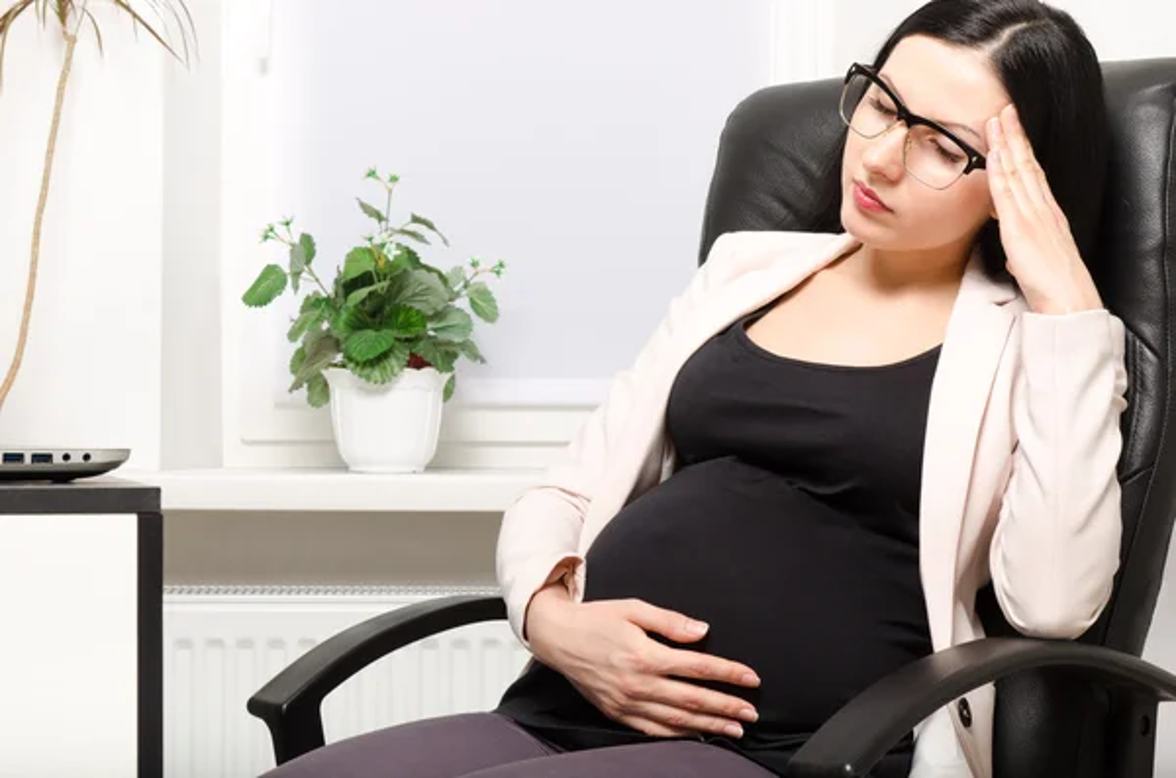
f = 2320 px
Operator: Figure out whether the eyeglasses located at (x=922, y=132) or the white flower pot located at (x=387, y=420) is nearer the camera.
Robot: The eyeglasses is closer.
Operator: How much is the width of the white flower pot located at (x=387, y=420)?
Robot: 12.8 cm
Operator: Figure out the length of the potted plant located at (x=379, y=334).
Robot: Probably 35.3 cm.
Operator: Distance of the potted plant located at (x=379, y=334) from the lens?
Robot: The camera is 268.8 cm from the potted plant located at (x=379, y=334).
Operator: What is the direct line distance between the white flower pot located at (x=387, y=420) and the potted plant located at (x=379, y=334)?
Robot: Around 10.9 cm, point to point.
